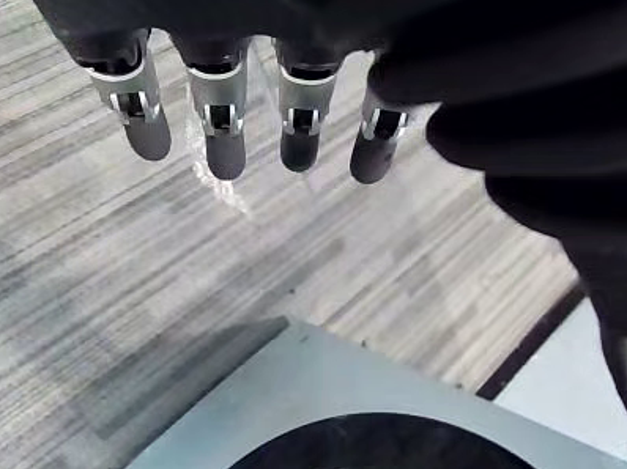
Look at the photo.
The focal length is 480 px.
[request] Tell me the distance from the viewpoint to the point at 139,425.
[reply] 70.3 centimeters
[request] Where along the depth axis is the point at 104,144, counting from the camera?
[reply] 62.0 centimeters
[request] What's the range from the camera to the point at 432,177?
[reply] 97.5 centimeters
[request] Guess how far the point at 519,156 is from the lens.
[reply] 6.4 centimeters
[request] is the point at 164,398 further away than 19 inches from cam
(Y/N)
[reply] Y
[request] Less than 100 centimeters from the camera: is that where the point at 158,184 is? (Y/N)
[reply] Y
